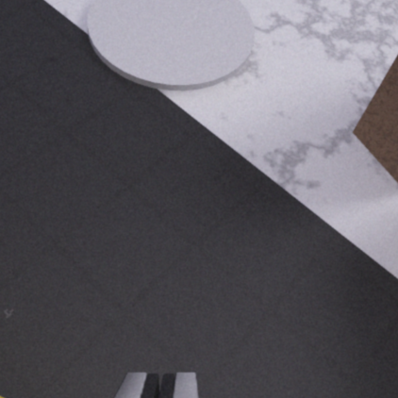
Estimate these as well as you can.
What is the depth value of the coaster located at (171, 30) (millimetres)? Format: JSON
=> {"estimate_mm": 261}
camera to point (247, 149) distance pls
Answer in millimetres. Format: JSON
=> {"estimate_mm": 233}
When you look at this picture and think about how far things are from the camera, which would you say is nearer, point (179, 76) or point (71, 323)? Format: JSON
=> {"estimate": "point (71, 323)"}
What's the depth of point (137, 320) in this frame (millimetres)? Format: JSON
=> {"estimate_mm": 184}
